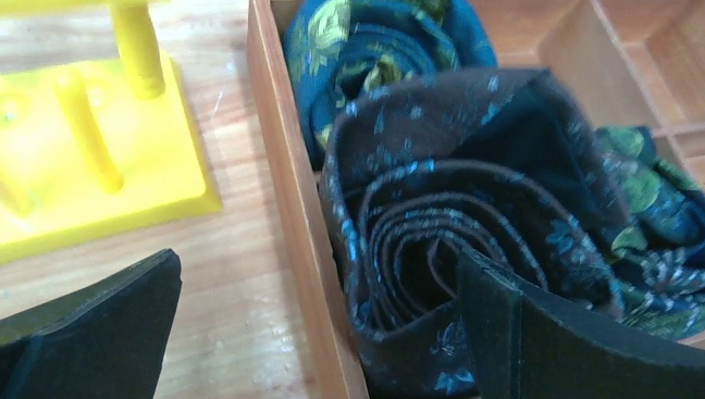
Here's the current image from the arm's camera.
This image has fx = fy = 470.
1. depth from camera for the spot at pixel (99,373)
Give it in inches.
3.8 inches
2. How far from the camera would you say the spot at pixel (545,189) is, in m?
0.160 meters
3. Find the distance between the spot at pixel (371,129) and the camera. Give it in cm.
14.9 centimeters
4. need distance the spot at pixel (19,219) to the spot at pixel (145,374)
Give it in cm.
9.0 centimeters
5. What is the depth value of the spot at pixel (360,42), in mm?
200 millimeters
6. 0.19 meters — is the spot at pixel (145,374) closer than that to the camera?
Yes
